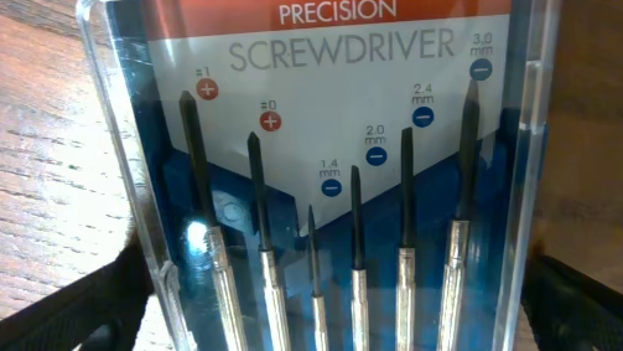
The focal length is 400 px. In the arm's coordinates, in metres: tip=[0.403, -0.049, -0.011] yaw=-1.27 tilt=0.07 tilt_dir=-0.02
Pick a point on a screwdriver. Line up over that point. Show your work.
Screwdriver: at (223, 269)
Going straight down, the gripper lands at: (330, 291)
Gap right in the image ≈ -0.023 m
Gap up in the image ≈ 0.010 m
Image right, in the arm's axes = (cos(yaw), sin(yaw)) = (cos(-1.27), sin(-1.27)) = (0.296, -0.955)
Image up, in the arm's axes = (-sin(yaw), cos(yaw)) = (0.955, 0.296)
Move = gap right × image right + gap up × image up = -0.023 × (0.296, -0.955) + 0.010 × (0.955, 0.296) = (0.003, 0.025) m
New position = tip + move = (0.403, -0.049) + (0.003, 0.025) = (0.406, -0.024) m
Length of the move = √(0.003² + 0.025²) = 0.025 m
Lined up before moving (within 0.02 m)? 0.025 ≥ 0.02, so no
